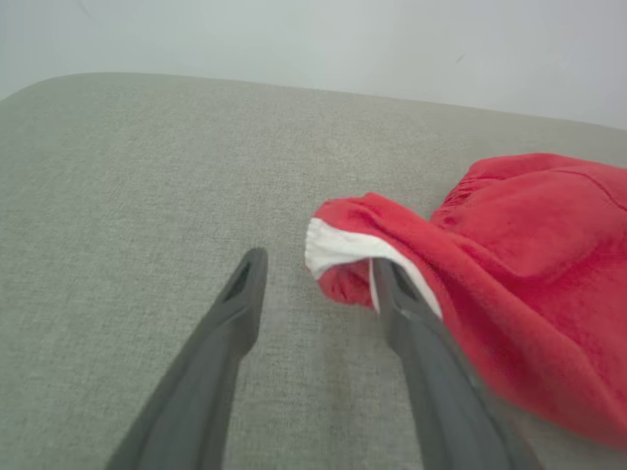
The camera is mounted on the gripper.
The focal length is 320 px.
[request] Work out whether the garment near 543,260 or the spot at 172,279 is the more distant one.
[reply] The spot at 172,279.
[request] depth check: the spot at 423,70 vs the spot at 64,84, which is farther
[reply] The spot at 423,70.
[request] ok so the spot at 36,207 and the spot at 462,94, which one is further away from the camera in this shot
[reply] The spot at 462,94.
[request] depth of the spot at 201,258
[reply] Approx. 17.6 centimetres.
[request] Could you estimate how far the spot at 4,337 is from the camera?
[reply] Approx. 14.0 centimetres.
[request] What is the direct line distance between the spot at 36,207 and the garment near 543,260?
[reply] Approx. 28.2 centimetres.
